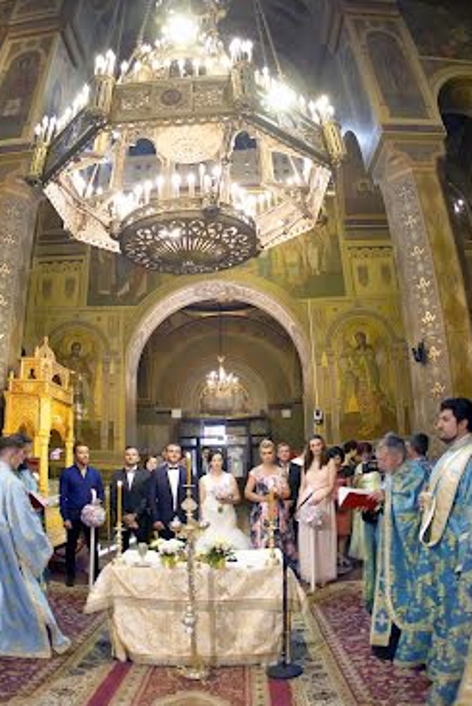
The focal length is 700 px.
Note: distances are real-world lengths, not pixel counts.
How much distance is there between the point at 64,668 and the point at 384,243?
14490 millimetres

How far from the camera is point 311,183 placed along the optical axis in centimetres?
853

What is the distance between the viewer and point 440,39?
1295cm

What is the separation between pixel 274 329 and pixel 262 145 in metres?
17.6

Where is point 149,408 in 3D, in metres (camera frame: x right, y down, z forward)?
(-3.01, 1.86, 24.41)

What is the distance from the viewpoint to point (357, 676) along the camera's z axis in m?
5.11

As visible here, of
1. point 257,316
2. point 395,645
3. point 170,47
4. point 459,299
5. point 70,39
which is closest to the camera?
point 395,645

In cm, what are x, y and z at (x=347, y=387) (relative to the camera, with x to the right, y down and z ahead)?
(272, 79, 1753)

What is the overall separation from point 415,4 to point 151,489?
1060 centimetres

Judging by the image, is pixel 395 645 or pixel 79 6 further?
pixel 79 6

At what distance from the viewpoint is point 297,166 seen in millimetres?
9438

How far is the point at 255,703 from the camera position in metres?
4.67

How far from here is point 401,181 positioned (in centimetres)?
1195

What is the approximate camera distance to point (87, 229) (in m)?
9.35

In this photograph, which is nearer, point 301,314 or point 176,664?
point 176,664

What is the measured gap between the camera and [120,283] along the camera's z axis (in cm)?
1856

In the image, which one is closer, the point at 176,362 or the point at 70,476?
the point at 70,476

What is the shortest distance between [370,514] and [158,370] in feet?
64.3

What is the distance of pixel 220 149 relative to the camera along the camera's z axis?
793 cm

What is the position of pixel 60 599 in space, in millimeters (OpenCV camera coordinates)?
(-2025, 2798, 8354)

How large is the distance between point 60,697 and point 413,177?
9783 mm

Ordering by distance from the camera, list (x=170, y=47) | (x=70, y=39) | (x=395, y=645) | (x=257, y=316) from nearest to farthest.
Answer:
(x=395, y=645)
(x=170, y=47)
(x=70, y=39)
(x=257, y=316)

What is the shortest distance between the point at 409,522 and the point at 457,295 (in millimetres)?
6806
